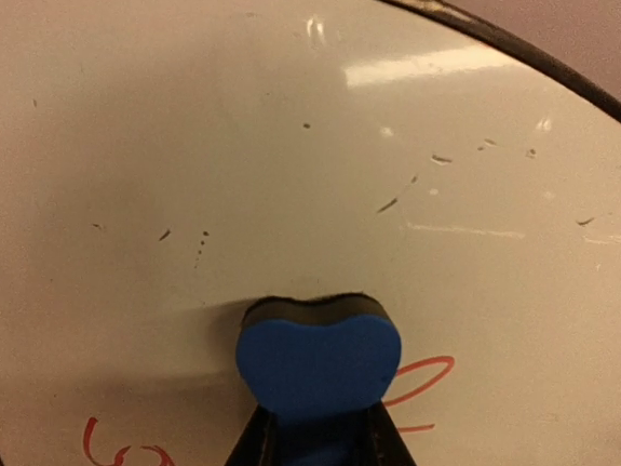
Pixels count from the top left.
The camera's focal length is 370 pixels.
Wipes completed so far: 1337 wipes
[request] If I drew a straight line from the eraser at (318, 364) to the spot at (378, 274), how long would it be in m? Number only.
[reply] 0.029
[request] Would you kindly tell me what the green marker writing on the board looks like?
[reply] The writing on the board is actually red, not green, and it consists of curved strokes that are only partly visible.
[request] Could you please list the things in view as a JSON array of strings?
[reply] ["whiteboard", "eraser", "red marker writing", "dark marks", "gripper fingers"]
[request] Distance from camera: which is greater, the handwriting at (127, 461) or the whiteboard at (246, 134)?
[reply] handwriting
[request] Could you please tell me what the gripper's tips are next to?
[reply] The gripper's tips are next to the lower part of the blue eraser.
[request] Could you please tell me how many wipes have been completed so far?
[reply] 1337 wipes
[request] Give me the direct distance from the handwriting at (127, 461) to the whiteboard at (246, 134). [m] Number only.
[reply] 0.139
